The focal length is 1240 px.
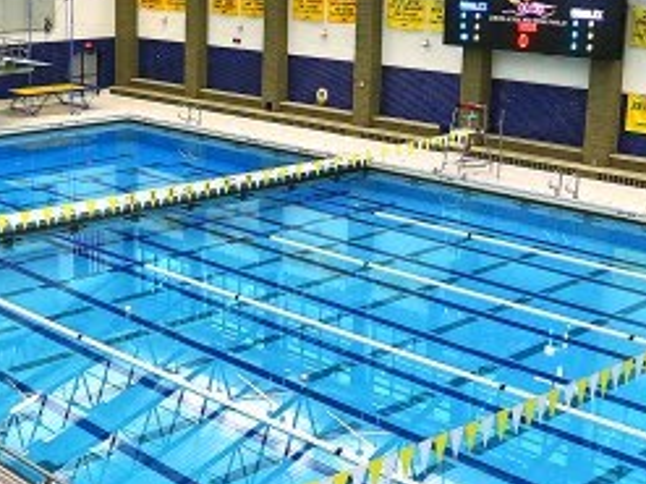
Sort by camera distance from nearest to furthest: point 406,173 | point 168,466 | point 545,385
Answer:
point 168,466 < point 545,385 < point 406,173

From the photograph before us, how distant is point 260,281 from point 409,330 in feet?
8.33

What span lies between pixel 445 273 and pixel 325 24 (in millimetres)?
10852

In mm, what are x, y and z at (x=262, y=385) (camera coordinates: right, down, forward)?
(-646, 1457, 12709)

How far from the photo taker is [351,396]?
41.2 feet

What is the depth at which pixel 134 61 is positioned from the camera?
30.5 metres

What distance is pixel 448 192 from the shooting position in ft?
70.9

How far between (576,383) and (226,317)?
4.24m

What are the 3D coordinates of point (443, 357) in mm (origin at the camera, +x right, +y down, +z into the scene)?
(1238, 1233, 13815)

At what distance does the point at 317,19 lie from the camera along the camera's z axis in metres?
26.5

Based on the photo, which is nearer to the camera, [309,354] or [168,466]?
[168,466]

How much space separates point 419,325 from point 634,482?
4193 mm

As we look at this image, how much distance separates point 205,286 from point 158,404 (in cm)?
408

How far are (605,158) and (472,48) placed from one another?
10.5 ft

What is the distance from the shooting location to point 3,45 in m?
28.8

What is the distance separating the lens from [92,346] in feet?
44.5

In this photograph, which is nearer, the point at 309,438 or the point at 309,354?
the point at 309,438

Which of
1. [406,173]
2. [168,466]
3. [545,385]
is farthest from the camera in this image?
[406,173]

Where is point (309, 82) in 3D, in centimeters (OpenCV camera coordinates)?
(-36, -348, 2718)

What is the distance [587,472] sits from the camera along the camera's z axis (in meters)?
11.2

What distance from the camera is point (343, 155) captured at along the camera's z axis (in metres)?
23.2

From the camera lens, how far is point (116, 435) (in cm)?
1126

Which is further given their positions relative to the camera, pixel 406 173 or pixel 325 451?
pixel 406 173
